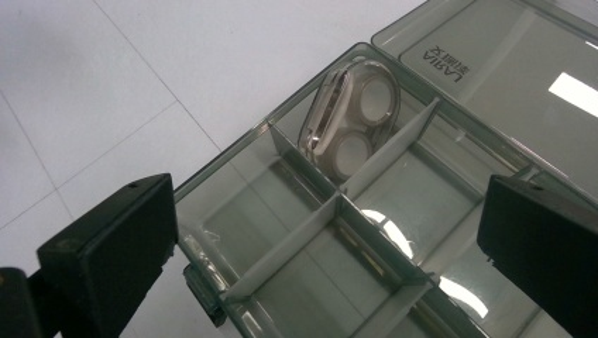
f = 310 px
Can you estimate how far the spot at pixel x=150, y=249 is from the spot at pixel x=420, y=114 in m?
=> 0.118
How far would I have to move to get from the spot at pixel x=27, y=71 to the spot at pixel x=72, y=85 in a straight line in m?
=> 0.042
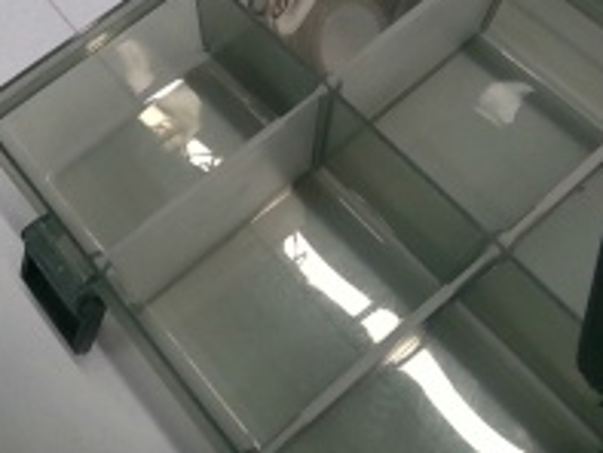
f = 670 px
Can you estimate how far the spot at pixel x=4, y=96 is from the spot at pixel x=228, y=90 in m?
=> 0.067
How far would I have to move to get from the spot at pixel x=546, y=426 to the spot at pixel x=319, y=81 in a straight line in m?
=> 0.094
